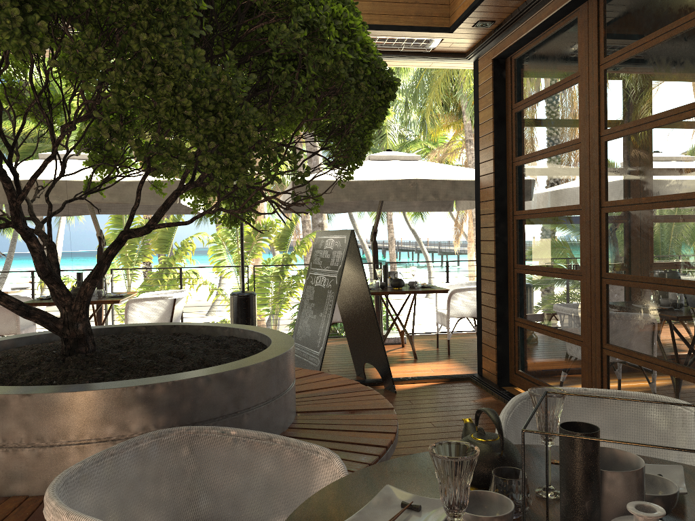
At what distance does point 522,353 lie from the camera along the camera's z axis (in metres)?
5.02

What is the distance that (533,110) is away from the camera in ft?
15.6

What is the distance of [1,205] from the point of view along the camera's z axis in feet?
24.0

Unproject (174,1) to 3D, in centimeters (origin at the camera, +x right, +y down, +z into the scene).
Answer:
(-43, -62, 150)

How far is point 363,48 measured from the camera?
2141 millimetres

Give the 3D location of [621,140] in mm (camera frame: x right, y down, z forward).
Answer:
(1654, -658, 3634)

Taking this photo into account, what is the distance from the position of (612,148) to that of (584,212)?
48cm

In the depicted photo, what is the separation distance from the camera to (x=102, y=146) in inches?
149

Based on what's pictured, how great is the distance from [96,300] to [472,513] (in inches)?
217

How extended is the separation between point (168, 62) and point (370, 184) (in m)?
4.20

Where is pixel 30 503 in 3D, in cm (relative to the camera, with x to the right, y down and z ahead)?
(-97, 78, 185)

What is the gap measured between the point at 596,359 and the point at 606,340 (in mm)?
169

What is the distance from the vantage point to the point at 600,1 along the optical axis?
380 cm

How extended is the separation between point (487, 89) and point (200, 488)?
14.6 feet

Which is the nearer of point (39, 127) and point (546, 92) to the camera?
point (39, 127)

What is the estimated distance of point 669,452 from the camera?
1915 millimetres

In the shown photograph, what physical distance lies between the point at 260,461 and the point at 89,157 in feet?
9.10

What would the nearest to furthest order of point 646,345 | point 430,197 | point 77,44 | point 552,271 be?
1. point 77,44
2. point 646,345
3. point 552,271
4. point 430,197

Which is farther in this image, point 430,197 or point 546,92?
point 430,197

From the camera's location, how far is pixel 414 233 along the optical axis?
124ft

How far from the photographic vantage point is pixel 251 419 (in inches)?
89.5

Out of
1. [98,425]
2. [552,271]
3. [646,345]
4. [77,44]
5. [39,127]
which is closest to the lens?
[77,44]

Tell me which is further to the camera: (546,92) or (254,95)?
(546,92)
